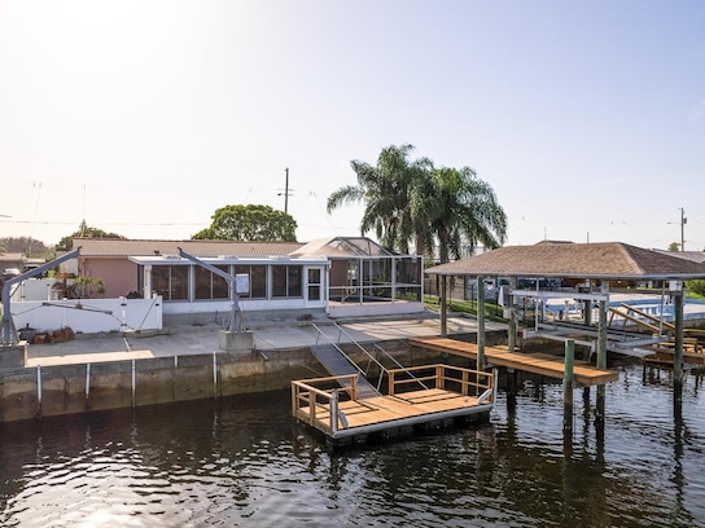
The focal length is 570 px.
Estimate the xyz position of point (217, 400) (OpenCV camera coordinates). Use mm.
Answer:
(-4122, 4169, 17503)

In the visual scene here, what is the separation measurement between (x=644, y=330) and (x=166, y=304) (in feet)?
60.6

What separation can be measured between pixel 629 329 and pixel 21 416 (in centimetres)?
1999

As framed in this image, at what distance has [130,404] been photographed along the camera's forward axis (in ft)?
53.8

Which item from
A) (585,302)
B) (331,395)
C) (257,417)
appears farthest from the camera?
(585,302)

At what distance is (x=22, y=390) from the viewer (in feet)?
49.7

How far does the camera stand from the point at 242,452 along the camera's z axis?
13.3m

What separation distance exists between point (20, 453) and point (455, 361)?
1459 cm

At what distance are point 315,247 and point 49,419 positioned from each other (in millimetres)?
16594

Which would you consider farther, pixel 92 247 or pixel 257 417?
pixel 92 247

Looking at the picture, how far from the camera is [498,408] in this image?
55.8ft

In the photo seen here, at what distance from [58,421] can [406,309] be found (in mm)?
16765

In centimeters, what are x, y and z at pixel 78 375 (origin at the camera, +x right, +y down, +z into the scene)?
(-745, 305, 1570)

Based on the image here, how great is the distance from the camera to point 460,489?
11.2 m

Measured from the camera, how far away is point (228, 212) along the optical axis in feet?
173

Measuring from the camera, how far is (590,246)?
17.0 meters

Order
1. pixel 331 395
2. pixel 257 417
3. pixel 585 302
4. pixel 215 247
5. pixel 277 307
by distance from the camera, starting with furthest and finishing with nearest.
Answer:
pixel 215 247, pixel 277 307, pixel 585 302, pixel 257 417, pixel 331 395

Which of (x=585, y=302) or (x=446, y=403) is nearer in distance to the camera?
(x=446, y=403)

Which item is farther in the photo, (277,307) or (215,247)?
(215,247)

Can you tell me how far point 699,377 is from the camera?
21119mm

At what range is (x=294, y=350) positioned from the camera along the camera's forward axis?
1889 centimetres

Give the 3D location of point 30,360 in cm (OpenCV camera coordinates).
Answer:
(-924, 277, 1660)

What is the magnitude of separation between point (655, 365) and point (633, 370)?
302 cm
